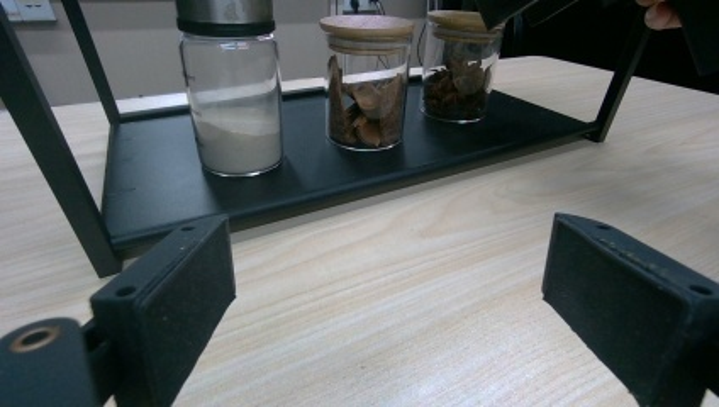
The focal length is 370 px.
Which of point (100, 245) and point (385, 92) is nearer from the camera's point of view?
point (100, 245)

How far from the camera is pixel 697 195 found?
0.846 ft

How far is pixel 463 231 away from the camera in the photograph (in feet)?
0.713

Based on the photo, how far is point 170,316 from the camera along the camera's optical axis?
2.72 inches

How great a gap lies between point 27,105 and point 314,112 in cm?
23.8

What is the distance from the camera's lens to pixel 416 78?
0.445m

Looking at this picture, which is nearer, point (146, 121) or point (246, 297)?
point (246, 297)

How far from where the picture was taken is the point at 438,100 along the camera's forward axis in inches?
13.34

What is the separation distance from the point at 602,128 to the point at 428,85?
0.158 m

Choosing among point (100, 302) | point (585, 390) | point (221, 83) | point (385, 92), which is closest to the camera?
point (100, 302)

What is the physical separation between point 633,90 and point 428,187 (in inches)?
16.08

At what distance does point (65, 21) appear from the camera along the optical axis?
120.6cm

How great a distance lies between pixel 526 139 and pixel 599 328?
9.65 inches

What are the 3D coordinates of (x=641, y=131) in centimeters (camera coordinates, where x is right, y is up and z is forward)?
(27.7, 7.1, 35.8)

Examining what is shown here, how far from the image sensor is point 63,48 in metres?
1.240

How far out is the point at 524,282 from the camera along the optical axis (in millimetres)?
183

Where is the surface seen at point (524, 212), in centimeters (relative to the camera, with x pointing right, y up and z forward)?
(10.6, -0.6, 23.6)

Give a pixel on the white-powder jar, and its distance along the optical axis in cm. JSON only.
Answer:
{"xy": [231, 102], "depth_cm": 21.8}
